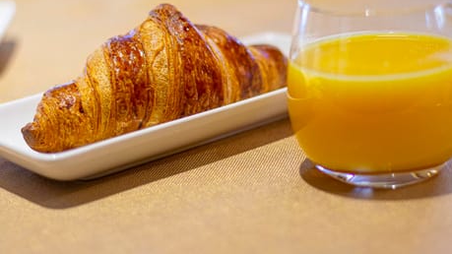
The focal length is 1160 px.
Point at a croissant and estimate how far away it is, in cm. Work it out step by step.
Pixel: (152, 81)
Opposite edges: (22, 130), (276, 47)
Span in pixels = sqrt((276 - 22)^2 + (130 - 47)^2) = 267 px
True span ≈ 13.2 cm
Distance from the camera = focal length * true span / span in pixels = 1160 * 13.2 / 267 = 57.3 cm
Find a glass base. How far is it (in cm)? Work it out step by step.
Pixel: (382, 177)
Opposite edges: (318, 169), (439, 170)
Span in pixels = sqrt((439 - 318)^2 + (170 - 169)^2) = 121 px
True span ≈ 5.5 cm
Distance from the camera = focal length * true span / span in pixels = 1160 * 5.5 / 121 = 52.7 cm
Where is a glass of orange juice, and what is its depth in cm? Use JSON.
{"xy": [380, 80], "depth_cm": 50.3}
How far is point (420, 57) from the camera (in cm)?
51.1
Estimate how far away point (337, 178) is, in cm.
53.4
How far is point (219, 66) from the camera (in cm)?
58.9
